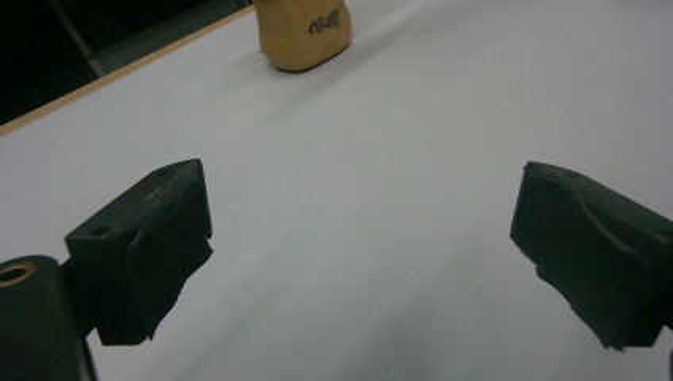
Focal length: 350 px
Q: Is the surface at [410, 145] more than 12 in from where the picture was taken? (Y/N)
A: N
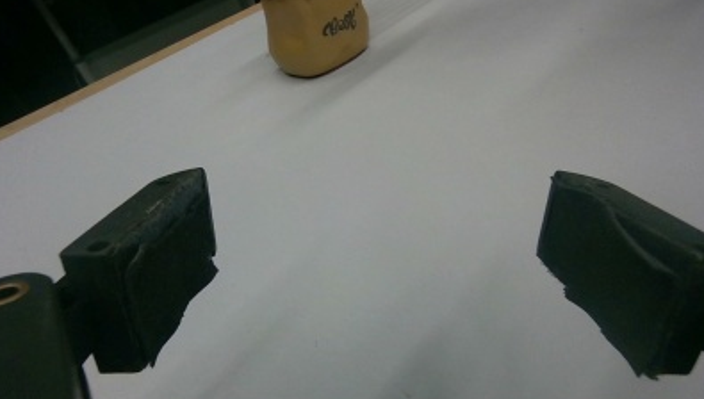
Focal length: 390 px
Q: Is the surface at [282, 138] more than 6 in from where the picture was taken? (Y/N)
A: Y
